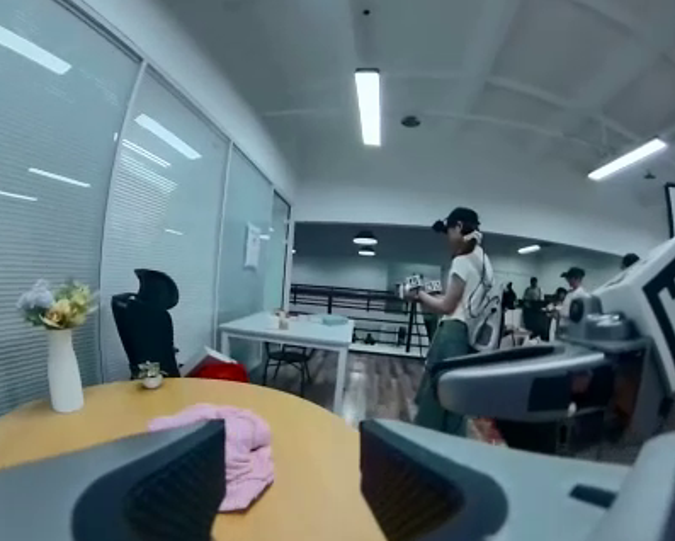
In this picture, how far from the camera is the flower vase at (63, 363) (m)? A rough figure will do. 0.4
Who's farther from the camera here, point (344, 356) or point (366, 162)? point (366, 162)
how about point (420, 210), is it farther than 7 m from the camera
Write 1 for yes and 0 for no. 0
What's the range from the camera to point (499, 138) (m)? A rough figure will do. 3.6
